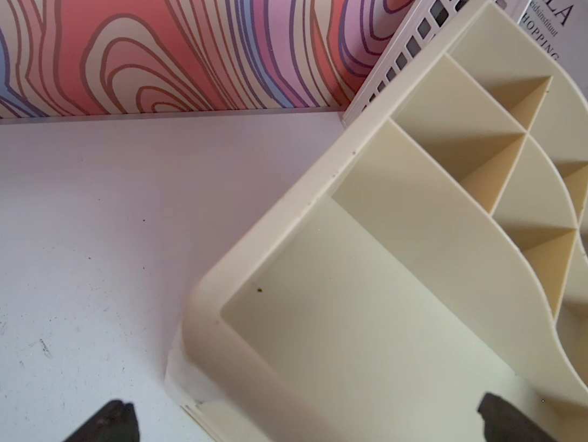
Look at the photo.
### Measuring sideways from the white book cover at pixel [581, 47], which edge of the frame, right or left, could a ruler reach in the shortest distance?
Right

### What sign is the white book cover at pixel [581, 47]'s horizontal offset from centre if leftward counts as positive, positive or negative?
Negative

